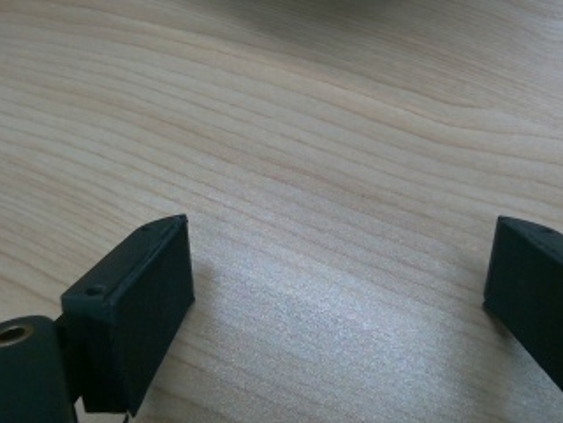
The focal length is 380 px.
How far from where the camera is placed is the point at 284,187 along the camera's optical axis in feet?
0.399

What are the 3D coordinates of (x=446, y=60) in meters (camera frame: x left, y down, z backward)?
(-0.064, -0.058, -0.143)

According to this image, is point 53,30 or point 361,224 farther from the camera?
point 53,30

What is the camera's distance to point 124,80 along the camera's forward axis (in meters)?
0.148

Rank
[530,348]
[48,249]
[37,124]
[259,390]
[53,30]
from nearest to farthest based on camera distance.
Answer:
[530,348]
[259,390]
[48,249]
[37,124]
[53,30]

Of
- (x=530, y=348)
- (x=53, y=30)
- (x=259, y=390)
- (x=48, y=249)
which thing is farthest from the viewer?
(x=53, y=30)

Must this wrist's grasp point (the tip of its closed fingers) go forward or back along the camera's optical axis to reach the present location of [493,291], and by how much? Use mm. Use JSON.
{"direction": "back", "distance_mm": 23}

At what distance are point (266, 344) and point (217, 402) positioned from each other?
0.058 ft

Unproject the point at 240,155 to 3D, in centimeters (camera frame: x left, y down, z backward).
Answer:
(1.3, -1.8, -12.8)

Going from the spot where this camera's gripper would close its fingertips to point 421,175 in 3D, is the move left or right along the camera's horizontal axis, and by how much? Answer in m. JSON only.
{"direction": "right", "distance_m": 0.029}

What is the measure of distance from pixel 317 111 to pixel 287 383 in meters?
0.088

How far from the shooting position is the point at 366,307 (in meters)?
0.102

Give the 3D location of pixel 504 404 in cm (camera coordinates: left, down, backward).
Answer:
(-5.4, 4.7, -8.9)

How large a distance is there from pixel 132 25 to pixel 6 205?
0.088 meters

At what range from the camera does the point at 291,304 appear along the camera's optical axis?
0.104 meters

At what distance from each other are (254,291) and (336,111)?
69mm

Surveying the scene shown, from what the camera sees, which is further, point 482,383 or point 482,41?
point 482,41

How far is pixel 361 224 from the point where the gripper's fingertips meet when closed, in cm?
0.9

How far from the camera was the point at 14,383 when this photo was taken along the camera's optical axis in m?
0.050

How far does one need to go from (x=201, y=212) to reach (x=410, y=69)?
0.309 ft

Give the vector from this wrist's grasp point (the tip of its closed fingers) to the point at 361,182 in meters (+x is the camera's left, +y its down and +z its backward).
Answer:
(-0.010, -0.016, -0.009)

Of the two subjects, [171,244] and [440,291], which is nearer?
[171,244]

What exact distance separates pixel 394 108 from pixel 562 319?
89 mm

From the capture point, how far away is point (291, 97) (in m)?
0.139

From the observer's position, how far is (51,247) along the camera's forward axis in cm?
11.7

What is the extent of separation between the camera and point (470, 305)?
0.329 feet

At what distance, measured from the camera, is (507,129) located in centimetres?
12.6
